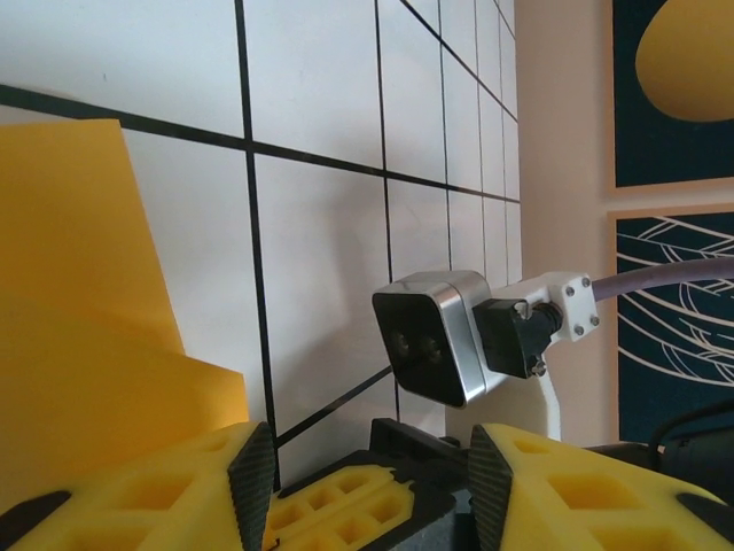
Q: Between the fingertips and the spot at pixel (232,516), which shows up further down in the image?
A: The spot at pixel (232,516).
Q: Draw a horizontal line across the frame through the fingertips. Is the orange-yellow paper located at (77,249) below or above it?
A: Above.
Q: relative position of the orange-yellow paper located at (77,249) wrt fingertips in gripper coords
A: Left: 6.1 centimeters, up: 3.6 centimeters and forward: 1.7 centimeters.
